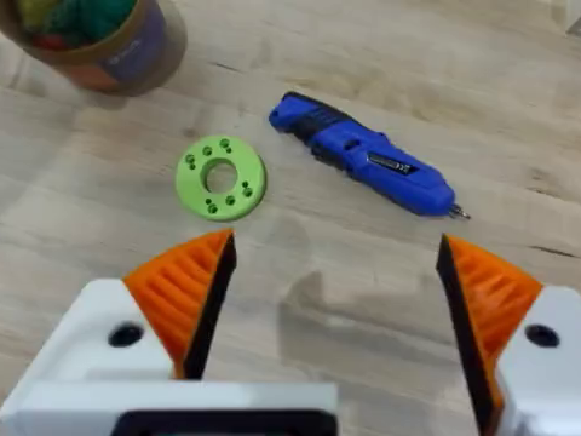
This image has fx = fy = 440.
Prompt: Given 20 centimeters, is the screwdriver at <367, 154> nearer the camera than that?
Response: no

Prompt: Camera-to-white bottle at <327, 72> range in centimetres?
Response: not in this picture

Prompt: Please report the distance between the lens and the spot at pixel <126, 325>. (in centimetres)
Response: 13.5

